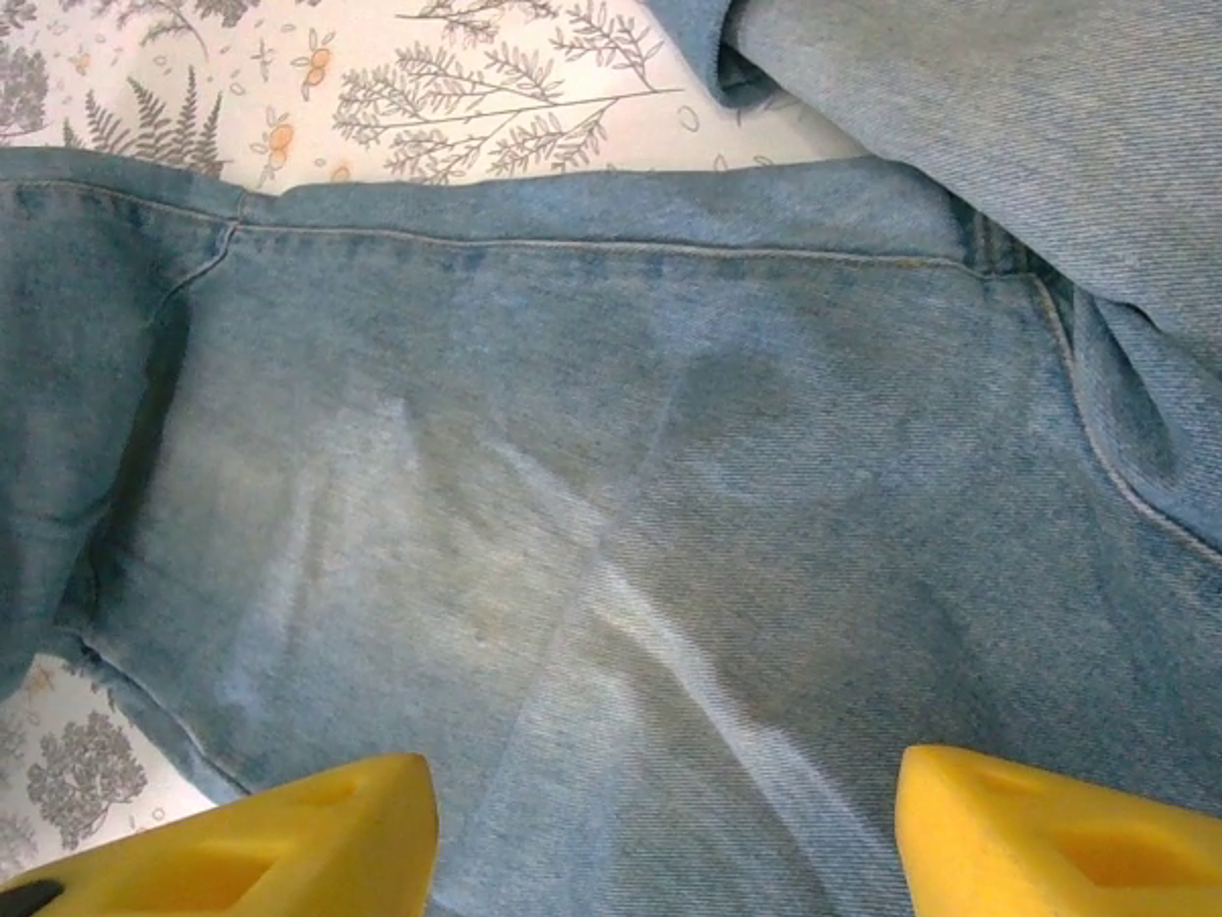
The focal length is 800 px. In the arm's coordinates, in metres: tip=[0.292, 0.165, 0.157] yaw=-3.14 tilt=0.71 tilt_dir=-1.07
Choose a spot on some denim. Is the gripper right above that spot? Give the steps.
Denim: at (657, 499)
Where the gripper would land: (856, 690)
Error right in the image ~ -0.059 m
Error up in the image ~ 0.058 m
Image right, in the arm's axes = (cos(yaw), sin(yaw)) = (cos(-3.14), sin(-3.14)) = (-1.000, -0.002)
Image up, in the arm's axes = (-sin(yaw), cos(yaw)) = (0.002, -1.000)
Move = error right * image right + error up * image up = -0.059 * (-1.000, -0.002) + 0.058 * (0.002, -1.000) = (0.059, -0.058) m
Target = tip + move = (0.292, 0.165) + (0.059, -0.058) = (0.351, 0.107) m
Distance to move = sqrt(0.059**2 + (-0.058)**2) = 0.083 m
Lined up (within 0.02 m)? 0.083 >= 0.02, so no
